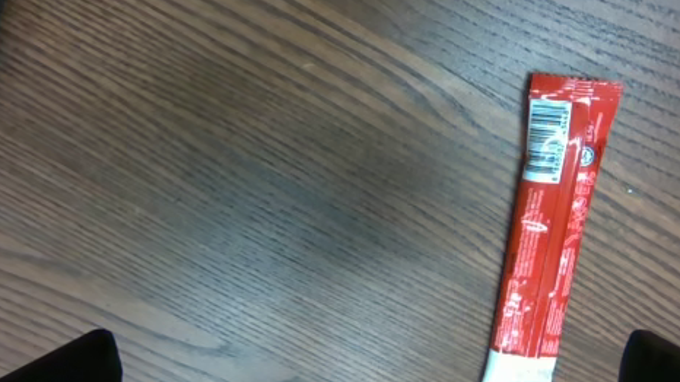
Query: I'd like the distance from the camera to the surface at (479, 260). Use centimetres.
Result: About 21.2 centimetres
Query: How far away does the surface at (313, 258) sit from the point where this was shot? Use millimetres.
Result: About 219 millimetres
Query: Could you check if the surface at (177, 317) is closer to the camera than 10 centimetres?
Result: No
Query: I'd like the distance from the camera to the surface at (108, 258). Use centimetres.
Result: About 23.0 centimetres
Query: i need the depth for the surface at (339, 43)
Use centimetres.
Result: About 19.0 centimetres
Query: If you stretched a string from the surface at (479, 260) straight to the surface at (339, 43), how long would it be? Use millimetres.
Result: About 113 millimetres
